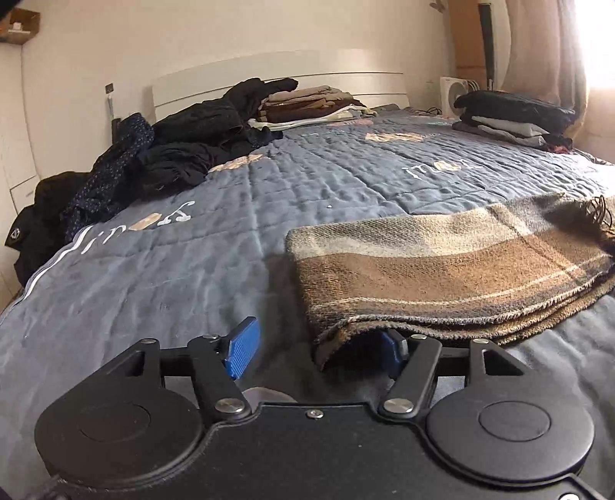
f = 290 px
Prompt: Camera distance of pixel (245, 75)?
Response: I'd say 151.1 centimetres.

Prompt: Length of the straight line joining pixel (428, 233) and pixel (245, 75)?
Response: Close to 173.8 centimetres.

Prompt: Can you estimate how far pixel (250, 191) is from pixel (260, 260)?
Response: approx 23.0 centimetres

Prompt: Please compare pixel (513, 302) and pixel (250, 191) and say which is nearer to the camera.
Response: Pixel (513, 302), by the look of it.

